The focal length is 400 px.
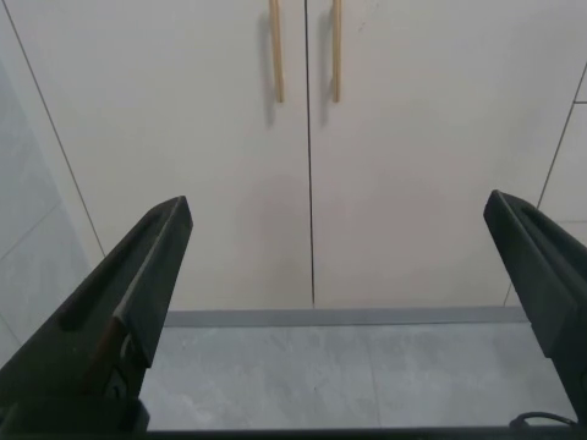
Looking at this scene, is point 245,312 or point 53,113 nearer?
point 53,113

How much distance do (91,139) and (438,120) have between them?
0.540m

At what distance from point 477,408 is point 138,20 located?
2.957 feet

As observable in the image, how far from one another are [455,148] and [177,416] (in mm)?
741

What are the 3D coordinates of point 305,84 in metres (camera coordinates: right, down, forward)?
(0.017, -0.195, 0.579)

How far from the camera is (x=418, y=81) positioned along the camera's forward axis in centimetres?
57.1

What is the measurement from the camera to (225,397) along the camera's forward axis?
0.848 metres

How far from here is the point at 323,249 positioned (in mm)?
762

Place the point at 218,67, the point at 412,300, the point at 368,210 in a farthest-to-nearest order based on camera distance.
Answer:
the point at 412,300
the point at 368,210
the point at 218,67

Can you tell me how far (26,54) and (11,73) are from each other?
41 mm

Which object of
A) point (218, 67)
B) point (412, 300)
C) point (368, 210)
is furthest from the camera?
point (412, 300)

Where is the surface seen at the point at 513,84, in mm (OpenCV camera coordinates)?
(320, -197, 569)

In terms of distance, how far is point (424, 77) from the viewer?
0.568 m

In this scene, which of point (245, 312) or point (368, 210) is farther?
point (245, 312)

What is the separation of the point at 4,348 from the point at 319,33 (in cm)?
62.5

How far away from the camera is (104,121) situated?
621 mm

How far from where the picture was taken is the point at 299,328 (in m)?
0.963

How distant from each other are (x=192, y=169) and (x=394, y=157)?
1.081ft

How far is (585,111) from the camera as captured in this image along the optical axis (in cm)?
59.0

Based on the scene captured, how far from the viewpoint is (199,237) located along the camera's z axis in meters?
0.748

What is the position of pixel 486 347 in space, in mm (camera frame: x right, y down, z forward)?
(437, 291, 885)

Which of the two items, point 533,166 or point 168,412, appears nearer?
point 533,166

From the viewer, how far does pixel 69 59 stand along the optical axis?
22.40 inches
